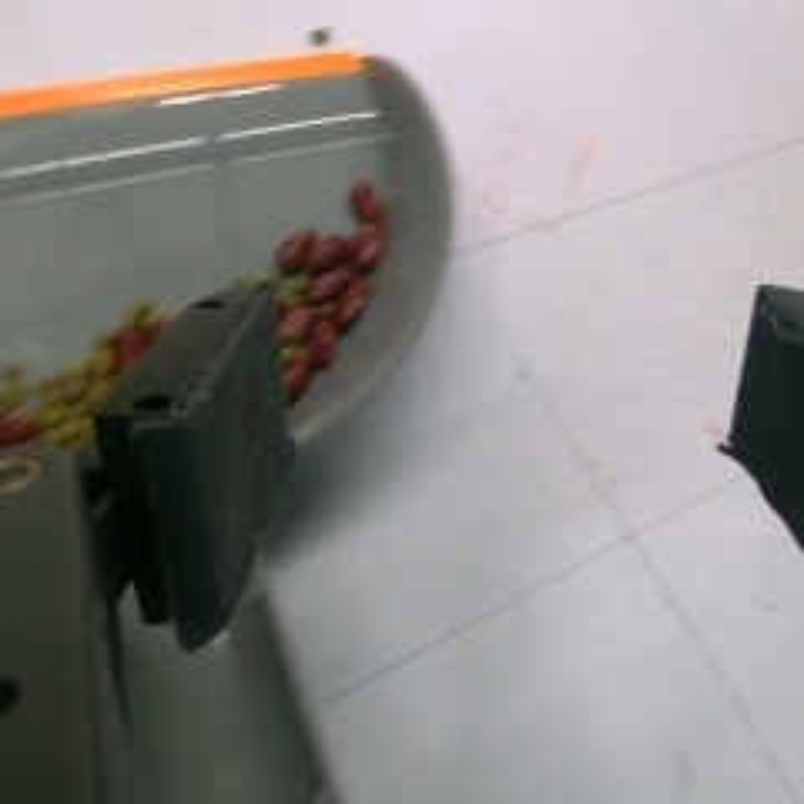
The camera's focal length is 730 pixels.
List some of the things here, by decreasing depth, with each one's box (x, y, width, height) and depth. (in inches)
- red bean: [348, 181, 37, 43]; 8.2 in
- red bean: [352, 224, 33, 51]; 7.9 in
- red bean: [305, 234, 47, 41]; 7.7 in
- red bean: [278, 228, 40, 47]; 7.7 in
- red bean: [335, 278, 37, 54]; 7.5 in
- red bean: [308, 265, 47, 40]; 7.5 in
- red bean: [312, 318, 26, 54]; 7.3 in
- red bean: [278, 305, 40, 40]; 7.2 in
- red bean: [281, 355, 34, 50]; 7.0 in
- red bean: [111, 325, 40, 50]; 6.9 in

